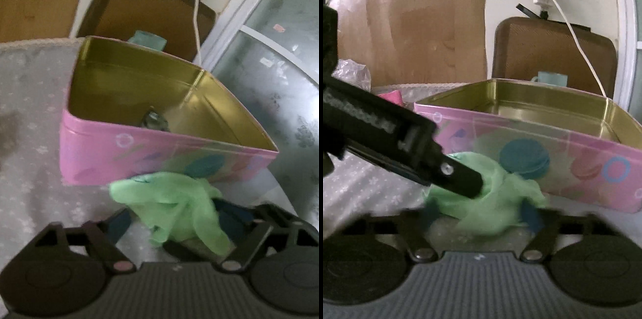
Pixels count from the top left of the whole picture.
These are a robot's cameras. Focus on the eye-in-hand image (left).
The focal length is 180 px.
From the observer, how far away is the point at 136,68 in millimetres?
376

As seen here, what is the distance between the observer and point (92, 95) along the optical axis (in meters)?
0.276

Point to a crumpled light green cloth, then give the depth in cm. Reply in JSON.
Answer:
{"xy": [177, 204], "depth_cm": 15.7}

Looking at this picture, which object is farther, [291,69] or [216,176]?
[291,69]

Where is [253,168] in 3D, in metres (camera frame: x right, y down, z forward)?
(0.137, 0.012, 0.242)

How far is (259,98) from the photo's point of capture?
415 mm

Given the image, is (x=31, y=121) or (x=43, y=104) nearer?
(x=31, y=121)

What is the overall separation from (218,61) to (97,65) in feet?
1.184

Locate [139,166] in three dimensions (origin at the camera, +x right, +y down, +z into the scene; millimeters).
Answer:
(-17, 6, 159)

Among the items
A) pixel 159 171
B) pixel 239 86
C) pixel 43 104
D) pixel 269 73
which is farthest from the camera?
pixel 239 86

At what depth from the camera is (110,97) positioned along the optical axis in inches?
11.55

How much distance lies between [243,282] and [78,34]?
0.466m

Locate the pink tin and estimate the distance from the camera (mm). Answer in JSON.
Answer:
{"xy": [113, 150], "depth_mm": 135}

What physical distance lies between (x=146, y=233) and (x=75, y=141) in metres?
0.095

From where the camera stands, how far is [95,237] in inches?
3.08

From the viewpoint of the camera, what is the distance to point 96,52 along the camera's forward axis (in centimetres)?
31.7

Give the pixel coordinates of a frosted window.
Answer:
(307, 103)

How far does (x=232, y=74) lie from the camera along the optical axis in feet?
1.525

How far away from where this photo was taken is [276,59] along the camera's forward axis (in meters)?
0.350

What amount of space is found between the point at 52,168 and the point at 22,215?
55mm
